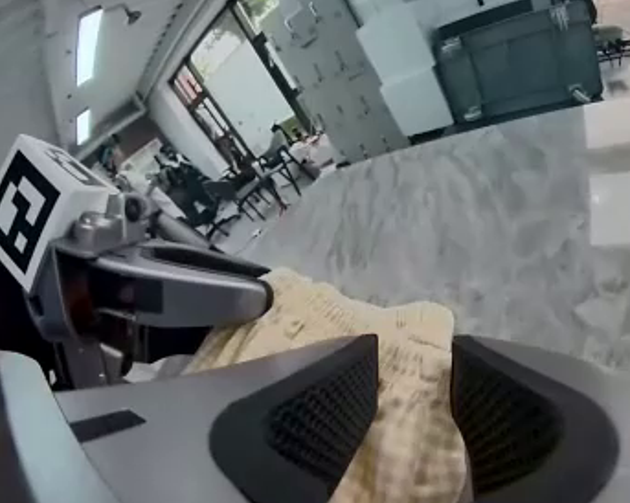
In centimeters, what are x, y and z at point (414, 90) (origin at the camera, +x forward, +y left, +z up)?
(175.9, -67.9, 120.3)

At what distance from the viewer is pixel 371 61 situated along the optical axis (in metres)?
1.80

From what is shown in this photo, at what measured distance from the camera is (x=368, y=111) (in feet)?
7.34

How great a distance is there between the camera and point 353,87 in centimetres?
213.2

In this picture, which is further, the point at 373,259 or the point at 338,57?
the point at 338,57

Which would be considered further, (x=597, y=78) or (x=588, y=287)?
(x=597, y=78)

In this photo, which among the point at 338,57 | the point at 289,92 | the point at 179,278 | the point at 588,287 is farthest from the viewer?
the point at 289,92

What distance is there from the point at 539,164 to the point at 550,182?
0.092 ft

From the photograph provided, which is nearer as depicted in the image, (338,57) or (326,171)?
(338,57)

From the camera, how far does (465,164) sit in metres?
0.22

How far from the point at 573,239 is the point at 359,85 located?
95.35 inches

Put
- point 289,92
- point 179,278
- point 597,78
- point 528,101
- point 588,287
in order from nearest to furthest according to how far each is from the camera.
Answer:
point 588,287
point 179,278
point 597,78
point 528,101
point 289,92

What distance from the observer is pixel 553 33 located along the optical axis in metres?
0.92

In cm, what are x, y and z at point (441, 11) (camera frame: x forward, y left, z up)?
(152.1, -85.5, 188.2)

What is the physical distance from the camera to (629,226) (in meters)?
0.09

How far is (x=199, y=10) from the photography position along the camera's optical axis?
111.63 inches

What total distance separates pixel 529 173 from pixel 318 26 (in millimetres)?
2433

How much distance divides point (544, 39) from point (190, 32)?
13.867 ft

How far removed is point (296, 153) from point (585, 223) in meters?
3.56

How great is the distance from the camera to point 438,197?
0.21m

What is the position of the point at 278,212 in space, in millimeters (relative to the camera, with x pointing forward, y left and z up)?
(3392, 440, 458)

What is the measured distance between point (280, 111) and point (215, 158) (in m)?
1.66

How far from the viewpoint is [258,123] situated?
377.2 centimetres
